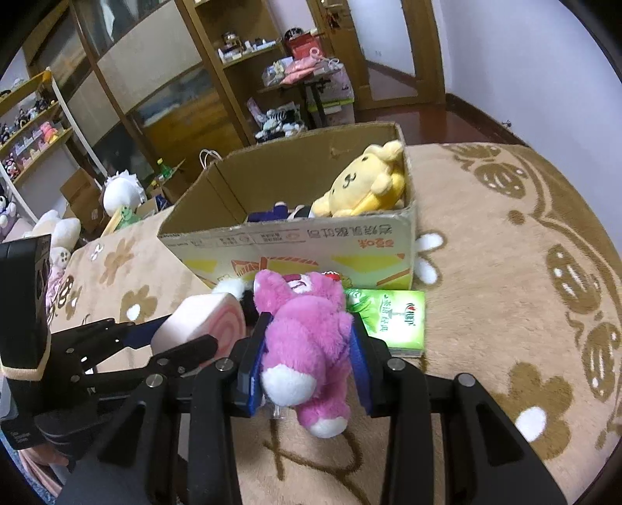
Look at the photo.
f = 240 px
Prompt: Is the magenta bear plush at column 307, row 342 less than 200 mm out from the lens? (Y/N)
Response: Y

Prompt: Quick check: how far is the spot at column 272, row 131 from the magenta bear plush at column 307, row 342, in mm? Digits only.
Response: 1298

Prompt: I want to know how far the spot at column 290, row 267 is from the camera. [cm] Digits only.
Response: 20.4

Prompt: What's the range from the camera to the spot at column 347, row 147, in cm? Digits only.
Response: 24.8

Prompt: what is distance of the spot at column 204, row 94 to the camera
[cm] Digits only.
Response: 104.5

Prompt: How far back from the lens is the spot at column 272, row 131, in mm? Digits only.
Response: 1156

